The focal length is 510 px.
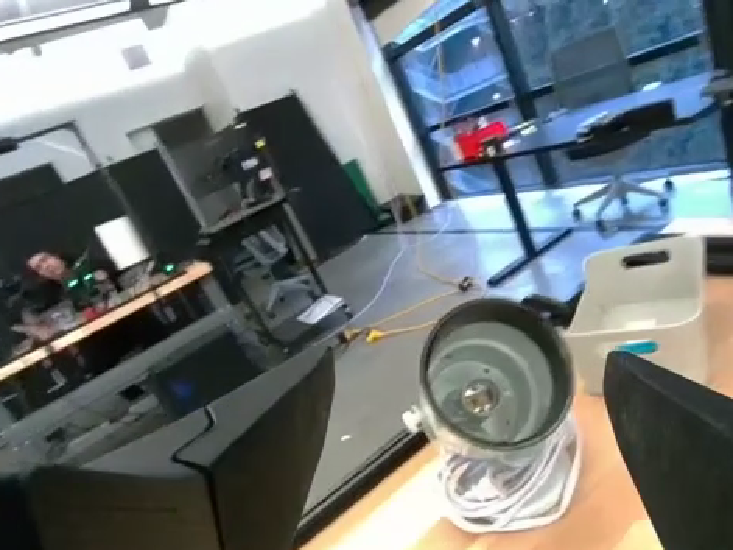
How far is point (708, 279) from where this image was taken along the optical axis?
23.69 inches

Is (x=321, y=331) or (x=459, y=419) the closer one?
(x=459, y=419)

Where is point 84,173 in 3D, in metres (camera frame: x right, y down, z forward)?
(-1.765, -0.637, 3.376)

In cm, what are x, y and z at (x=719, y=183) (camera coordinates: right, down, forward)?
(221.4, -57.8, 293.1)

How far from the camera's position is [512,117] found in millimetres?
4308

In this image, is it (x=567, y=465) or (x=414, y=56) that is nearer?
(x=567, y=465)

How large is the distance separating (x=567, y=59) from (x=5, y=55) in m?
3.820

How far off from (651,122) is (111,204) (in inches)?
123.28

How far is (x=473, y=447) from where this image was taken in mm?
337

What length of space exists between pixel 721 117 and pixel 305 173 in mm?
3756

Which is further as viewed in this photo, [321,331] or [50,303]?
[321,331]

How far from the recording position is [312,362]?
0.318 feet

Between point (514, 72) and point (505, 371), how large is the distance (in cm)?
421.4

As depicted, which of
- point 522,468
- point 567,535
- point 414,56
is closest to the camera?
point 567,535

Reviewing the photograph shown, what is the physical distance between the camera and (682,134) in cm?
308.0

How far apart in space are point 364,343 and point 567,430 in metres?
2.743

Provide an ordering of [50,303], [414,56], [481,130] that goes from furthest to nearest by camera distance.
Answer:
[414,56] > [50,303] > [481,130]

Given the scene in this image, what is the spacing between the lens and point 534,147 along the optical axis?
228.7 cm

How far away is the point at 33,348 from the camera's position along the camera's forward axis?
2640 millimetres

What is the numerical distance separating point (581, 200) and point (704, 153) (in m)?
0.832

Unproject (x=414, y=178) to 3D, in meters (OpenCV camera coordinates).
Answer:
(0.533, -1.041, 5.448)

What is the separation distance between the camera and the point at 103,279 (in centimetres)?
297.4

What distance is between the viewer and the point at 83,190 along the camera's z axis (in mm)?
3332
